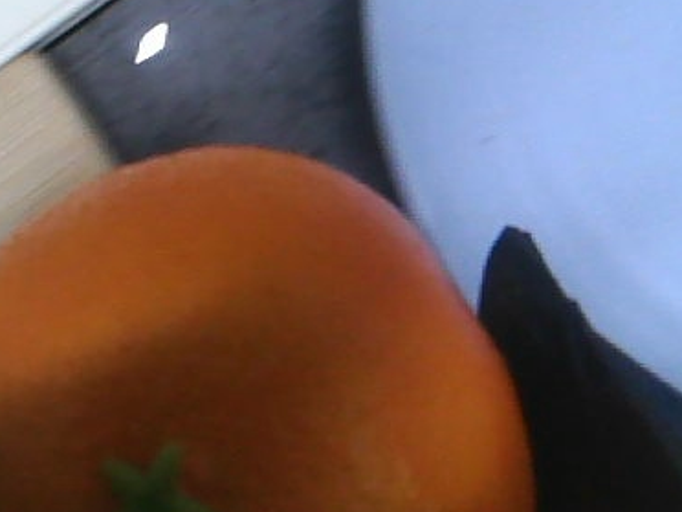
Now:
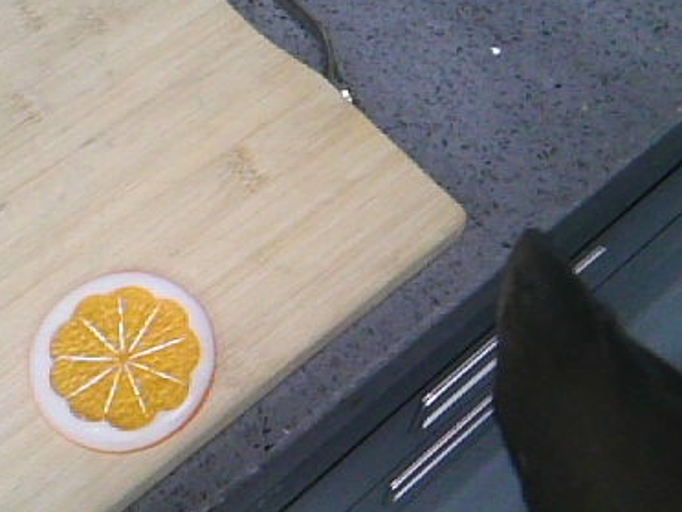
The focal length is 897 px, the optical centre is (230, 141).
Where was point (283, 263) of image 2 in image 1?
out of view
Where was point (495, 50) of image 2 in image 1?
out of view
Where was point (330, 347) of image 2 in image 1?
out of view
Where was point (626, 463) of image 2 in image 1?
on the gripper
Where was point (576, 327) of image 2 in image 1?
on the gripper
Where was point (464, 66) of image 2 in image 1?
out of view
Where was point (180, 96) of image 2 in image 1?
out of view
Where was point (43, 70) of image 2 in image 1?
out of view
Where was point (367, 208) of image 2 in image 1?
out of view
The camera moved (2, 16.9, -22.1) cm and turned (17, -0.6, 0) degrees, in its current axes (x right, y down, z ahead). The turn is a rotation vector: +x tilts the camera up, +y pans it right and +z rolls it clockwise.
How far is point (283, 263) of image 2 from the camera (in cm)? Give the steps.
Same point in image 1: out of view, so can't triangulate
Depth by eye ≈ 30.0 cm
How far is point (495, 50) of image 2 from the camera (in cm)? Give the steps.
Same point in image 1: out of view, so can't triangulate
Depth by eye ≈ 35.8 cm
